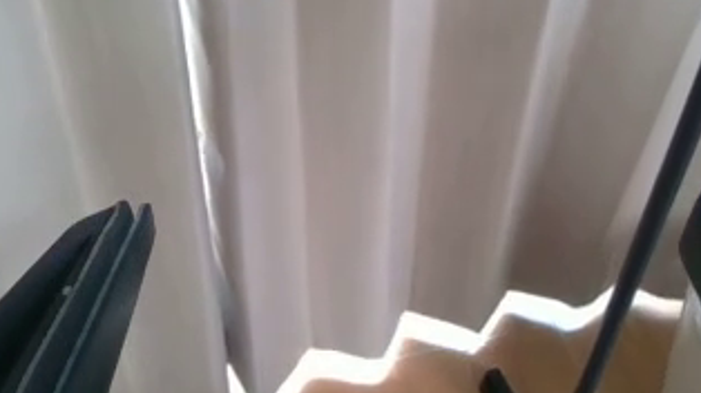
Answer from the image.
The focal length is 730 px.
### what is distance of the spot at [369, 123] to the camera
Approximately 0.867 m

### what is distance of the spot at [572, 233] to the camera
Approximately 1.152 m

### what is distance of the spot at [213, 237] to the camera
Approximately 0.903 m

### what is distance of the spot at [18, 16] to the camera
Approximately 0.678 m

